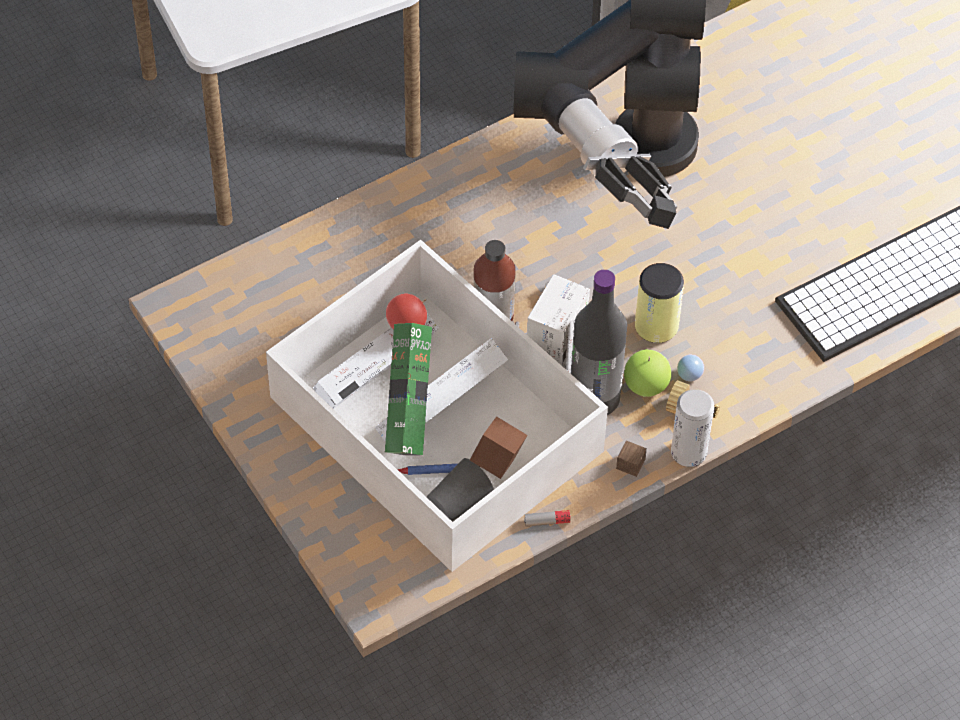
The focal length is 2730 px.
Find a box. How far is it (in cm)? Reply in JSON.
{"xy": [458, 380], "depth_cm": 394.6}
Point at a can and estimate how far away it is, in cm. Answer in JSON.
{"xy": [692, 427], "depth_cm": 388.9}
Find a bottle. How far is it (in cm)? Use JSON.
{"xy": [496, 277], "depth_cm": 400.7}
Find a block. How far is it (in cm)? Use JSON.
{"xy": [662, 212], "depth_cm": 396.7}
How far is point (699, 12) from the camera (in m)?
4.070
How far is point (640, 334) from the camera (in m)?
4.102
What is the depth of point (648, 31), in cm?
409.3
